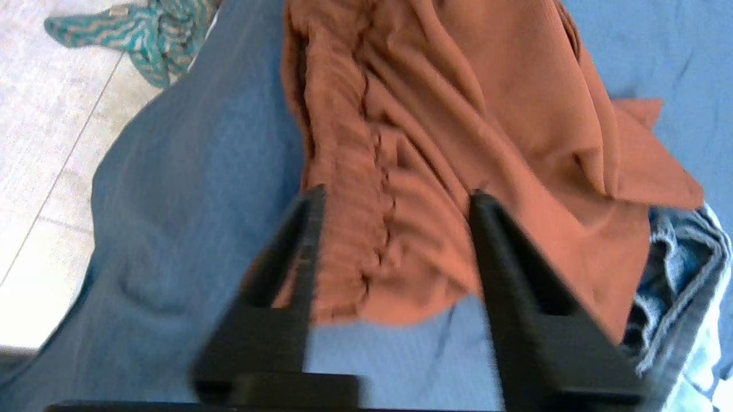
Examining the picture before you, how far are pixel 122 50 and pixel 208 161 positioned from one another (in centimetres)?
58.8

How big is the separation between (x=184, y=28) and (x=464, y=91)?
25.29 inches

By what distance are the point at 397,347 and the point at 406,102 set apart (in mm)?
164

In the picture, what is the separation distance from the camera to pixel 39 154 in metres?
0.595

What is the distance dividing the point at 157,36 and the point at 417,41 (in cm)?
63.7

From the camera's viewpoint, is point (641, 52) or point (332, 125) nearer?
point (332, 125)

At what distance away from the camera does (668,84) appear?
0.417 meters

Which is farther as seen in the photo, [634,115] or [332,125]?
[634,115]

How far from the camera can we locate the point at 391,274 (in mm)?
183

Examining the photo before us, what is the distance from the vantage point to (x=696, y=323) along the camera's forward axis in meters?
0.361

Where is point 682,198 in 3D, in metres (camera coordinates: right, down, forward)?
(0.303, -0.012, 0.353)

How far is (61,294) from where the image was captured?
64.3 centimetres

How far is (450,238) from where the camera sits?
0.616ft

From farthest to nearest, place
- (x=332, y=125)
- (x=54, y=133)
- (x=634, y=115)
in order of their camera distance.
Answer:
(x=54, y=133) → (x=634, y=115) → (x=332, y=125)

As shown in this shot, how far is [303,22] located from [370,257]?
11.6cm

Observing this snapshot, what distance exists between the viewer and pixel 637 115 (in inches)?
15.08

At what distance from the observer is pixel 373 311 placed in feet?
0.599

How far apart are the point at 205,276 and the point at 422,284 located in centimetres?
11.5

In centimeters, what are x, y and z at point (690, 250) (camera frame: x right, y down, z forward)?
(33.9, 4.1, 38.6)

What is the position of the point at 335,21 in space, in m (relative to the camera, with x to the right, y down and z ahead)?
(-0.015, -0.092, 0.179)

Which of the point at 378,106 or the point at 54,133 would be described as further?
the point at 54,133

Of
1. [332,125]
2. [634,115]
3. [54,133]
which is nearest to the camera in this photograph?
[332,125]

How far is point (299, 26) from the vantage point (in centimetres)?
17.5
